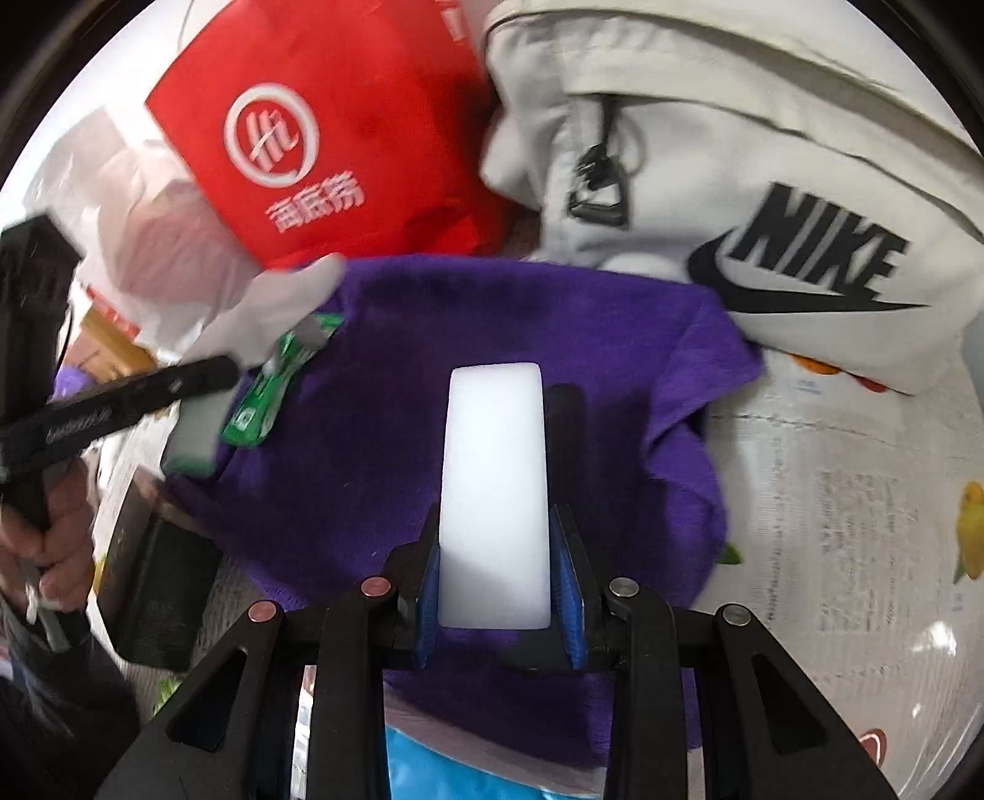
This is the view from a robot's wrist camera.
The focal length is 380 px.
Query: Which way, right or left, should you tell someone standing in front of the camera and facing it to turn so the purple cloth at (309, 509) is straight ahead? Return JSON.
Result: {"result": "right"}
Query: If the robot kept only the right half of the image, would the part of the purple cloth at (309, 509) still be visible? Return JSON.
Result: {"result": "no"}
